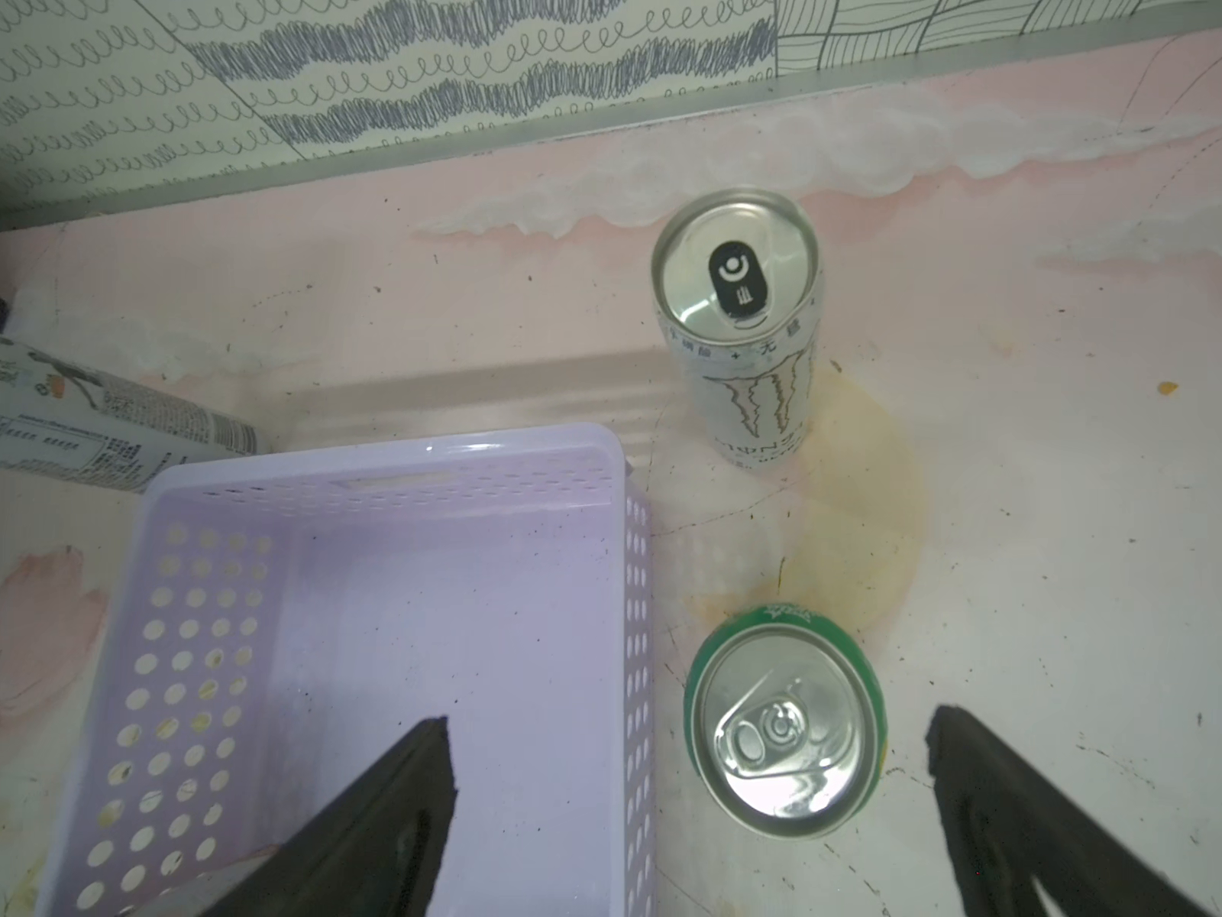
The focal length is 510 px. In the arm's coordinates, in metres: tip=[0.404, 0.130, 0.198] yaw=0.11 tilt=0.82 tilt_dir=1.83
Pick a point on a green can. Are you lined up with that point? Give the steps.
Green can: at (787, 721)
Going straight down, the gripper lands at: (726, 704)
Offset right in the picture ≈ 0.019 m
Offset up in the picture ≈ -0.004 m
Picture right, in the arm's axes = (cos(yaw), sin(yaw)) = (cos(0.11), sin(0.11)) = (0.994, 0.110)
Picture up, in the arm's axes = (-sin(yaw), cos(yaw)) = (-0.110, 0.994)
Move = offset right · picture right + offset up · picture up = 0.019 · (0.994, 0.110) + (-0.004) · (-0.110, 0.994) = (0.019, -0.002) m
Goal = tip + move = (0.404, 0.130) + (0.019, -0.002) = (0.423, 0.128) m
Distance to move = √(0.019² + (-0.002)²) = 0.019 m
Lined up (within 0.02 m)? 0.019 < 0.02, so yes
